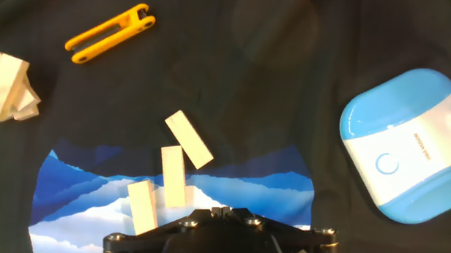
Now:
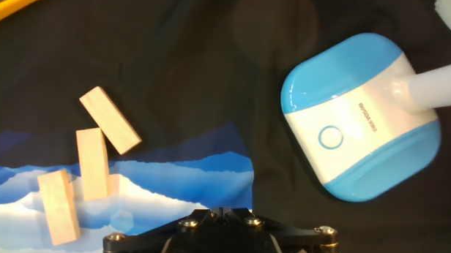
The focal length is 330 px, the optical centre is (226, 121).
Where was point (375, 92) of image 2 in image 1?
[430, 124]
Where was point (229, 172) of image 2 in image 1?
[291, 190]
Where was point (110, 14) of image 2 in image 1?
[192, 48]
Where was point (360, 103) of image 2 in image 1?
[415, 133]
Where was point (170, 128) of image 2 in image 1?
[239, 148]
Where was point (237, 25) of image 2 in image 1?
[301, 59]
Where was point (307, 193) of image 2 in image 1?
[362, 213]
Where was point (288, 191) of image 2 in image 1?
[345, 210]
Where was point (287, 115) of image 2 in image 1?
[345, 141]
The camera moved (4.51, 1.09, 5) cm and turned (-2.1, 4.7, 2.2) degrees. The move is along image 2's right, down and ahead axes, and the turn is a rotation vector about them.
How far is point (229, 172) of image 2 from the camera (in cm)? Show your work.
Match in image 1: (291, 190)
Lens distortion: small
Without the rotation = (291, 190) rotated by (2.1, -4.7, -2.2) degrees = (265, 175)
Parallax in x = 265 − 229 = 36 px
Pixels from centre = 265 − 226 = 39 px
Depth = (focal length × move right − pixels from centre × move ahead) ÷ parallax = (330 × 4.51 − 39 × 5) ÷ 36 = (1488.3 − 195) ÷ 36 = 1293.3 ÷ 36 = 35.9 cm
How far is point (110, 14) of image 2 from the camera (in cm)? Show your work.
Match in image 1: (192, 48)
Lens distortion: small
Without the rotation = (192, 48) rotated by (2.1, -4.7, -2.2) degrees = (161, 36)
Parallax in x = 161 − 110 = 51 px
Pixels from centre = 161 − 226 = -65 px
Depth = (focal length × move right − pixels from centre × move ahead) ÷ parallax = (330 × 4.51 − (-65) × 5) ÷ 51 = (1488.3 − (-325)) ÷ 51 = 1813.3 ÷ 51 = 35.6 cm
